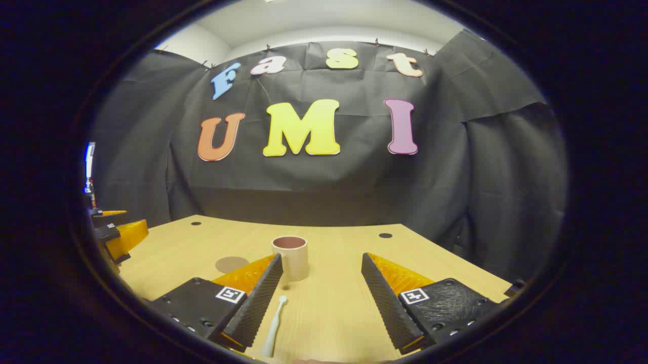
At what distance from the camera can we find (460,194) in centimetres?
62.1

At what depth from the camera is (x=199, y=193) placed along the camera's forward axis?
69.7cm

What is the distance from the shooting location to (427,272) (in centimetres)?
28.9

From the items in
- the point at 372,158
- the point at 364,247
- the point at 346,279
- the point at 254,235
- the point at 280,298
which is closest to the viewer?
the point at 280,298

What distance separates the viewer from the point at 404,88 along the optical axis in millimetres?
621

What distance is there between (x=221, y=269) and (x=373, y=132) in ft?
2.55

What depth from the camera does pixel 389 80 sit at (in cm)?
63.6

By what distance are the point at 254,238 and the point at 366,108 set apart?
31.04 inches

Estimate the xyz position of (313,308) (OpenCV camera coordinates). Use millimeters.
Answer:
(-21, 251, 213)

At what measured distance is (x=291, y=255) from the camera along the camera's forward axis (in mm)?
293

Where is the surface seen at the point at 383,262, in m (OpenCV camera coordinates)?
(0.049, 0.074, 0.117)

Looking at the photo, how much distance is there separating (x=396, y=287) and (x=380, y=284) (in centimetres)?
1.3

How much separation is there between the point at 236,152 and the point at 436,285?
84.9 cm

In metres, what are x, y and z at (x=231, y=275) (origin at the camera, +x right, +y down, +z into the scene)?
(-0.069, 0.075, 0.087)

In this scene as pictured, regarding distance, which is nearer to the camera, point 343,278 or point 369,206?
point 343,278

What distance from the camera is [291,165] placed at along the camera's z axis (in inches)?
27.19

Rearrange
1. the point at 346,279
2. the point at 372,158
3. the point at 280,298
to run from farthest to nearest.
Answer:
the point at 372,158, the point at 346,279, the point at 280,298

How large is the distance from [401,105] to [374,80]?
0.784ft

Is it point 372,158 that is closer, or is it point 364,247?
point 364,247

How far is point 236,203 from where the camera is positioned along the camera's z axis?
0.70m

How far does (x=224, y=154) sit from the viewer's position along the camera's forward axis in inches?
27.41

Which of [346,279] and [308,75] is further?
[308,75]

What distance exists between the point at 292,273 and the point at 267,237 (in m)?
0.29
